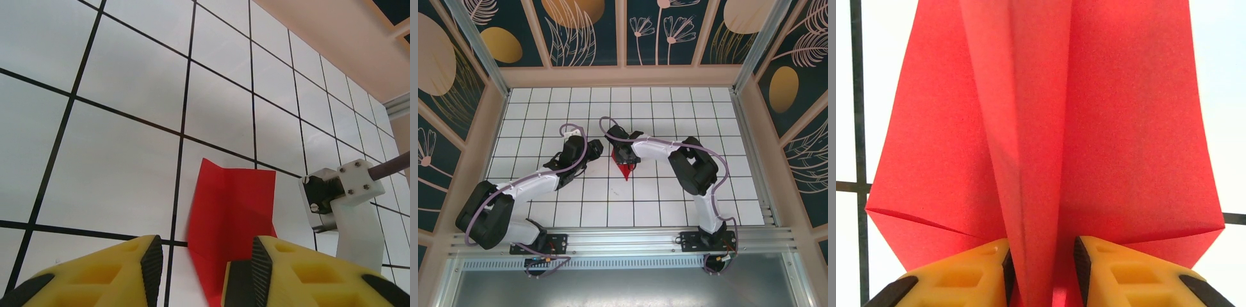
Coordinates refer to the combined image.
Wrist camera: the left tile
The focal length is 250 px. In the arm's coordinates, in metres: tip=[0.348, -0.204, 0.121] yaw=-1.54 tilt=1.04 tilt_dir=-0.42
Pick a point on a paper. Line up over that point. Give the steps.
Paper: at (231, 211)
Spot straight below the gripper: (111, 257)
Offset right in the image ≈ 0.108 m
Offset up in the image ≈ 0.045 m
Image right, in the arm's axes = (cos(yaw), sin(yaw)) = (cos(-1.54), sin(-1.54)) = (0.031, -1.000)
Image up, in the arm's axes = (-sin(yaw), cos(yaw)) = (1.000, 0.031)
Move = offset right × image right + offset up × image up = 0.108 × (0.031, -1.000) + 0.045 × (1.000, 0.031) = (0.048, -0.107) m
New position = tip + move = (0.348, -0.204) + (0.048, -0.107) = (0.396, -0.311) m
Distance to move = √(0.048² + (-0.107)²) = 0.117 m
Lined up to begin with (within 0.02 m)? 0.117 ≥ 0.02, so no
